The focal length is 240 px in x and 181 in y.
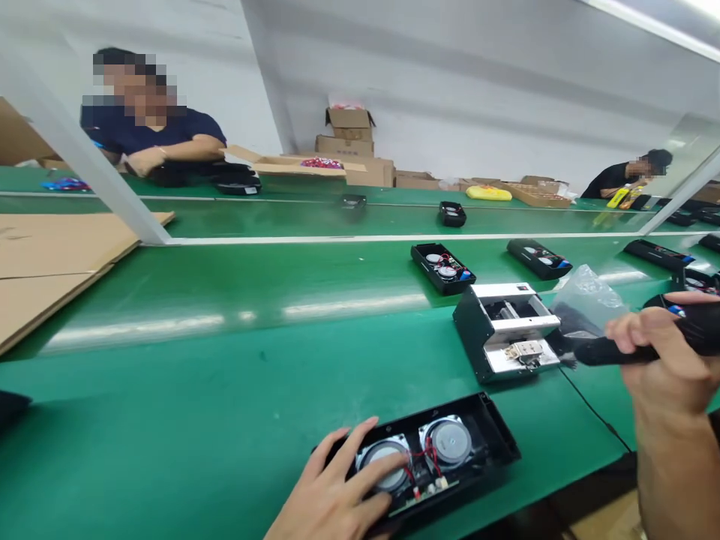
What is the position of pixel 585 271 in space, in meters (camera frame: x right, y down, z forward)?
(0.415, 0.003, 0.336)

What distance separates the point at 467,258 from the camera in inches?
26.40

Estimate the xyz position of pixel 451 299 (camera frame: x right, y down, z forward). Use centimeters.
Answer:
(22.0, 9.8, 54.4)

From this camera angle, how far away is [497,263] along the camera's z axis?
65.7 centimetres

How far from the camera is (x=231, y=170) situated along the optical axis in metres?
1.324

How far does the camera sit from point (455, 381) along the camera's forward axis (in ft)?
1.225

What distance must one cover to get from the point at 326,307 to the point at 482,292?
35.7 cm

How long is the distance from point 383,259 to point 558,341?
0.518 metres

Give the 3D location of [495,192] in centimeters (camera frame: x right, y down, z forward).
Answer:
(78.1, -61.7, 122.6)

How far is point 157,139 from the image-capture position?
1363mm

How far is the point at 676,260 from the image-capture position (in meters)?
0.572

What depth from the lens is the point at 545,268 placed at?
2.021ft

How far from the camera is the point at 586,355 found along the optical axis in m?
0.186

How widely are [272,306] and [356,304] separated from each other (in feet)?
0.578

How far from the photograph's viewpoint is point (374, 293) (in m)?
0.614

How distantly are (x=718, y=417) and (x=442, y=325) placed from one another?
4.160 ft

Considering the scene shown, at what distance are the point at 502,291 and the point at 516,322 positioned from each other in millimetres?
83
